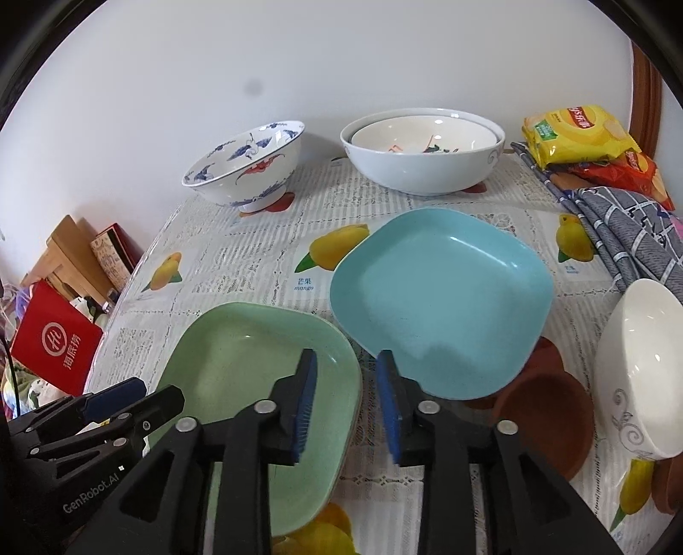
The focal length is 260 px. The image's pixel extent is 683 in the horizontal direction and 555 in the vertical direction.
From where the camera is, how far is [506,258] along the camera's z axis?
7.15 inches

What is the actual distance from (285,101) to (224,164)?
0.454ft

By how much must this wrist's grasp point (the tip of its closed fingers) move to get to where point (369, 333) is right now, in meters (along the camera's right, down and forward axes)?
(0.014, -0.009, 0.043)

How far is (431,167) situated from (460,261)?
0.089 meters

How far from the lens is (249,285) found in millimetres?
237

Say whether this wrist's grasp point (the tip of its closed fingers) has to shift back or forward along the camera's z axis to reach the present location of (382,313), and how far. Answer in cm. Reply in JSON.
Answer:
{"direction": "forward", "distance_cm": 5.8}

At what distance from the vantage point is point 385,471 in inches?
4.93

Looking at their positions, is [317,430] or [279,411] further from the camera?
[317,430]

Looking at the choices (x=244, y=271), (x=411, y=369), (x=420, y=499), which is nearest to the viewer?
(x=420, y=499)

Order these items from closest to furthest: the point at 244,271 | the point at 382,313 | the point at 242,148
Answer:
the point at 382,313
the point at 244,271
the point at 242,148

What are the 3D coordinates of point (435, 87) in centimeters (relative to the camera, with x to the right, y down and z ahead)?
(13.3, -30.6, 29.2)

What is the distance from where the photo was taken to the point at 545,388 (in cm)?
10.9

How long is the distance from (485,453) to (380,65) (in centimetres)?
43.3

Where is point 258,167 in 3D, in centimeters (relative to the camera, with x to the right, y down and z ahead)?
(-9.5, -13.2, 25.0)

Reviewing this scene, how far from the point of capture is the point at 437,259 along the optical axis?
204 millimetres

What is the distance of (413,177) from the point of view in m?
0.228

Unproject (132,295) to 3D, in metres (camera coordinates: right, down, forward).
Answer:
(-0.307, 0.006, 0.285)

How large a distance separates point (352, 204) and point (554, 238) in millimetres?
222

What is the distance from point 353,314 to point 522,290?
12.8 centimetres

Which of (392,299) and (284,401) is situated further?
(392,299)

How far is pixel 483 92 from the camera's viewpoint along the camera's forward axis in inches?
11.05

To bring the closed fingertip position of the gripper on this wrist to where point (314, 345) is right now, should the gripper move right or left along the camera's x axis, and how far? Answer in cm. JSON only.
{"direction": "left", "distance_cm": 2.1}

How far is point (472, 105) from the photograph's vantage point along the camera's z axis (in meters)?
0.302

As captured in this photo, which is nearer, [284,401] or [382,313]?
[284,401]

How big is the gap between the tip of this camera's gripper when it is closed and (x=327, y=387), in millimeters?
36

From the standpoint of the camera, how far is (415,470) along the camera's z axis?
122mm

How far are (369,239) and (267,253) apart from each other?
4.52 inches
